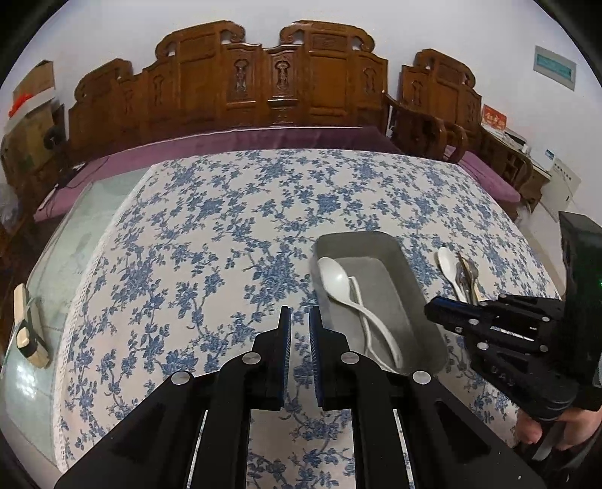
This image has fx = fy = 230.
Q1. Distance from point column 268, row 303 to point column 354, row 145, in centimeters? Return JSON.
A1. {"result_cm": 90.9}

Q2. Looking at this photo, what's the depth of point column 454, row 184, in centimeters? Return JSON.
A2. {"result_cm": 56.7}

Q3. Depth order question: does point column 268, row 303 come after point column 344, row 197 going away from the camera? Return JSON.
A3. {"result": false}

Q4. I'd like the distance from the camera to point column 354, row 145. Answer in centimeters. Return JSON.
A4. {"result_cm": 94.6}

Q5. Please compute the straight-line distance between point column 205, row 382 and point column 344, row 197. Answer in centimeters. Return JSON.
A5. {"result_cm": 44.3}

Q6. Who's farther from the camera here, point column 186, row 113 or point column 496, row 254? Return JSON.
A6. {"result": "point column 186, row 113"}

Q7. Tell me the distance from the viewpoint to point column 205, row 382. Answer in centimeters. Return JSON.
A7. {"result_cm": 6.9}

